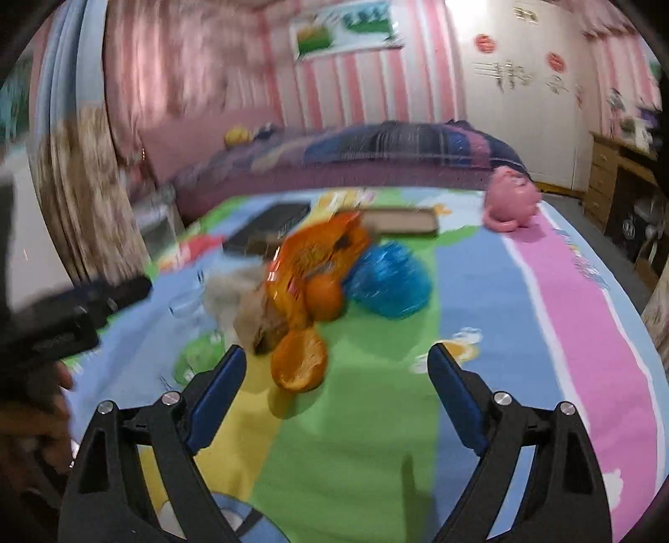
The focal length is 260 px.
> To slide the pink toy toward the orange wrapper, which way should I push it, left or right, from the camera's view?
left
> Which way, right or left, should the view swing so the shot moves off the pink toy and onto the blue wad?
left
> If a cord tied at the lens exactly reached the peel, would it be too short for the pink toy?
yes
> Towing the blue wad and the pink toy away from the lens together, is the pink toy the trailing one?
no
